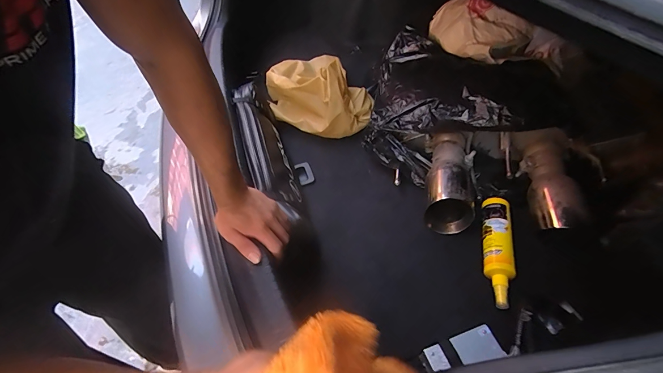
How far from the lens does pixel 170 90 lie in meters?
0.371

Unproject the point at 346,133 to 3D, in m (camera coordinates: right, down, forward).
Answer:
(0.039, -0.138, 0.866)

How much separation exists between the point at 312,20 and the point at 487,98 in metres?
0.710

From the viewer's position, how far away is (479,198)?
762mm

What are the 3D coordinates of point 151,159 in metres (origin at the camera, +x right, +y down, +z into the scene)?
(-0.857, -0.131, 1.582)

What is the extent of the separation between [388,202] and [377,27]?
2.082 ft

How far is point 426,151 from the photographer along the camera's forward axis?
82.8cm

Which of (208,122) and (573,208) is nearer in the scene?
(208,122)

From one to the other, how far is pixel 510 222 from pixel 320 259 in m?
0.394

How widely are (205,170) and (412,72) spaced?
616 millimetres

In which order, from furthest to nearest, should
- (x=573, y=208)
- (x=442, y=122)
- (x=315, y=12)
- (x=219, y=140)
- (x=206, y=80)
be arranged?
(x=315, y=12) > (x=442, y=122) > (x=573, y=208) > (x=219, y=140) > (x=206, y=80)

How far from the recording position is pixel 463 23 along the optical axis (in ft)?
3.144

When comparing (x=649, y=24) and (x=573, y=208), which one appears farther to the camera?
(x=573, y=208)

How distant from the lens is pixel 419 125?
779mm

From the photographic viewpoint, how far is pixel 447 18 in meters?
1.034

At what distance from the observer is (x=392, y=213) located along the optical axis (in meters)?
0.789

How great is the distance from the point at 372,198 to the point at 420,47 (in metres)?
0.516

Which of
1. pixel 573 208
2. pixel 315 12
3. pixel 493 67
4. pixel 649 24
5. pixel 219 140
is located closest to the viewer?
pixel 649 24

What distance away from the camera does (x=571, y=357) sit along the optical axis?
143 millimetres

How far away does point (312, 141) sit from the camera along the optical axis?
0.893 meters

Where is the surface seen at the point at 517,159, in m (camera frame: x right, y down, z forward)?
(0.456, -0.066, 0.818)

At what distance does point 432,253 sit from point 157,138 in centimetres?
155.0
